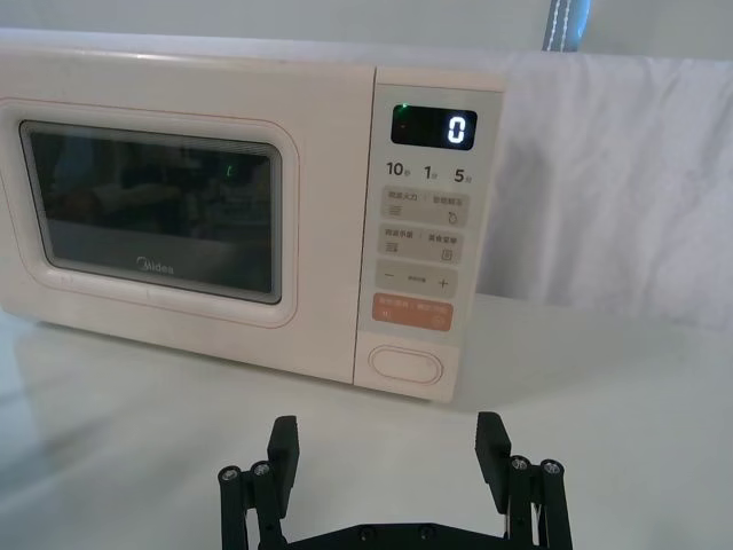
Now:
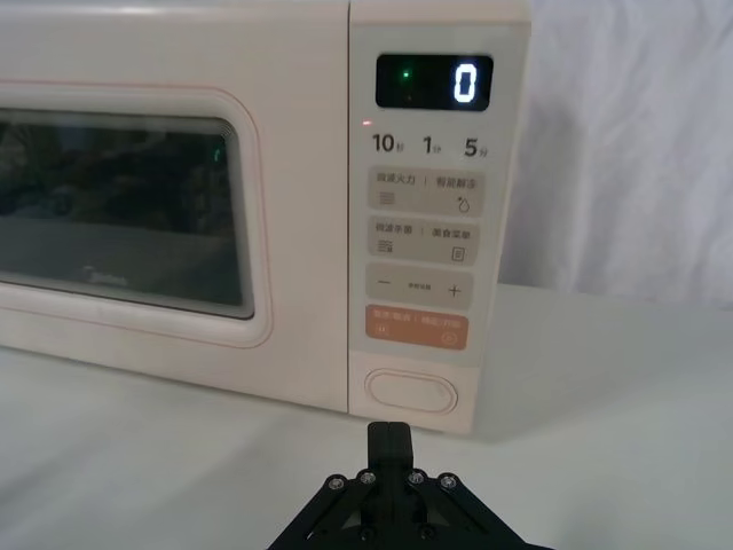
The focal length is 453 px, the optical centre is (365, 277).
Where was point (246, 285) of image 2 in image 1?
[277, 276]
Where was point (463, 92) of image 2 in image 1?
[455, 136]
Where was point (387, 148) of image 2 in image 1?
[397, 173]
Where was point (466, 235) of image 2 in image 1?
[453, 240]
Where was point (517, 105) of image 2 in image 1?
[493, 148]
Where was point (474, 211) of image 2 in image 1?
[460, 223]
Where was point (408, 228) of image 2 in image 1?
[410, 234]
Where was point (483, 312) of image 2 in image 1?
[464, 301]
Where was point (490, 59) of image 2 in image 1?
[475, 114]
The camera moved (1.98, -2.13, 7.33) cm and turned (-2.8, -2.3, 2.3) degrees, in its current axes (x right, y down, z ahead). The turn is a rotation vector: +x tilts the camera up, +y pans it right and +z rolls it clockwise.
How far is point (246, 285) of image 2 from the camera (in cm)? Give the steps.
In image 1: (277, 276)
Lens distortion: small
With the camera's turn undone = (277, 276) rotated by (2.8, 2.3, -2.3) degrees = (295, 257)
Shift in x = 295 − 246 = 49 px
Pixels from centre = 295 − 365 = -70 px
Depth = (focal length × move right − pixels from centre × move ahead) ÷ shift = (453 × 1.98 − (-70) × 7.33) ÷ 49 = (896.94 − (-513.1)) ÷ 49 = 1410.04 ÷ 49 = 28.8 cm
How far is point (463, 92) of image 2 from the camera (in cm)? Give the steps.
In image 1: (455, 136)
Lens distortion: small
With the camera's turn undone = (455, 136) rotated by (2.8, 2.3, -2.3) degrees = (469, 106)
Shift in y = 106 − 92 = 14 px
Pixels from centre = 106 − 277 = -171 px
Depth = (focal length × move down − pixels from centre × move ahead) ÷ shift = (453 × (-2.13) − (-171) × 7.33) ÷ 14 = (-964.89 − (-1253.43)) ÷ 14 = 288.54 ÷ 14 = 20.6 cm
